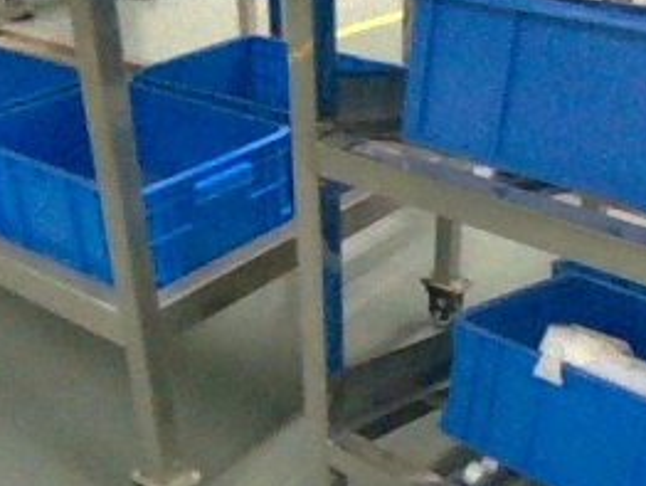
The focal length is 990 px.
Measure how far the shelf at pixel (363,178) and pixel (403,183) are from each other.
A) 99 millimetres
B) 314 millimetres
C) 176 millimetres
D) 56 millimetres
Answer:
D) 56 millimetres
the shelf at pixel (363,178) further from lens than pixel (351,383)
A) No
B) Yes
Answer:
A) No
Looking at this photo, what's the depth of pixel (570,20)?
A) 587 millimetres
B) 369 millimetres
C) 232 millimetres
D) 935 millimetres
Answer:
D) 935 millimetres
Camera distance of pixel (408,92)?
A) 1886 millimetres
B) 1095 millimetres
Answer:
B) 1095 millimetres
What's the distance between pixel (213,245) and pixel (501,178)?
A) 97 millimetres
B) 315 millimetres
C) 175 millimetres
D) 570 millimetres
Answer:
D) 570 millimetres
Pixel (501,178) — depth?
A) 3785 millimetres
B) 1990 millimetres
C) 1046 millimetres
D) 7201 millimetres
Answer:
C) 1046 millimetres
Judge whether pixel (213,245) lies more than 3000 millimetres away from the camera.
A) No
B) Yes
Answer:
A) No
